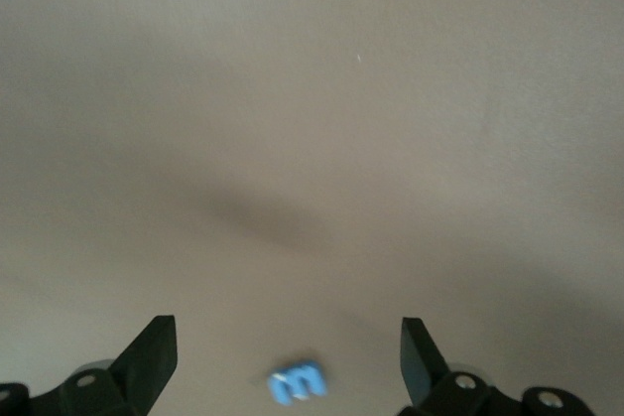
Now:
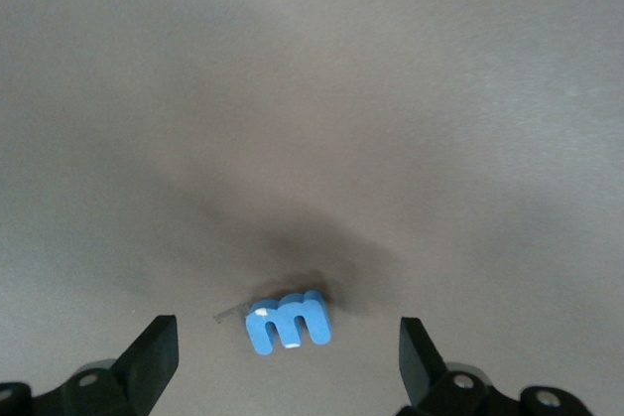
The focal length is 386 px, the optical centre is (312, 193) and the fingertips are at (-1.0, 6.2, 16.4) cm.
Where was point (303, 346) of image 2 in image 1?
[310, 398]
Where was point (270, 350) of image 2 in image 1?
[286, 401]
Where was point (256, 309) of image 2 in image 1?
[272, 373]
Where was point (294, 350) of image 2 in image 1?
[305, 402]
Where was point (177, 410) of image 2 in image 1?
out of view
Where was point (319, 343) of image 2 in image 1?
[318, 394]
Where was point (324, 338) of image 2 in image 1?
[321, 391]
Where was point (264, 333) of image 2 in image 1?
[280, 389]
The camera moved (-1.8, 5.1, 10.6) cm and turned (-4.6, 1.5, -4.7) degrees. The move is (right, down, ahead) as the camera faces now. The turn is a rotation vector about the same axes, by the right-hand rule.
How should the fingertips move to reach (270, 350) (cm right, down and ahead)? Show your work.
Match in image 1: (286, 401)
Lens distortion: small, but the parallax is too slight for a reliable depth
Depth: about 17.7 cm
Right of the camera = (x - centre x) * depth / focal length = (270 - 312) * 17.7 / 386 = -1.9 cm
Down from the camera = (y - centre y) * depth / focal length = (350 - 193) * 17.7 / 386 = 7.2 cm
From the fingertips = (right, down, depth) - fingertips = (-1.9, 7.2, 17.7) - (-1.0, 6.2, 16.4) = (-0.9, 1.0, 1.3) cm
Is that point where the fingertips would close? maybe
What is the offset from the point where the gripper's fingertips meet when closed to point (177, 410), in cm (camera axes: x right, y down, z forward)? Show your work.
Match in image 1: out of view, so can't triangulate
Depth: about 20.1 cm
Right of the camera: about -7.2 cm
Down from the camera: about 11.4 cm
From the fingertips = (right, down, depth) - fingertips = (-7.2, 11.4, 20.1) - (-1.0, 6.2, 16.4) = (-6.2, 5.2, 3.7) cm
Is that point where the fingertips would close? no
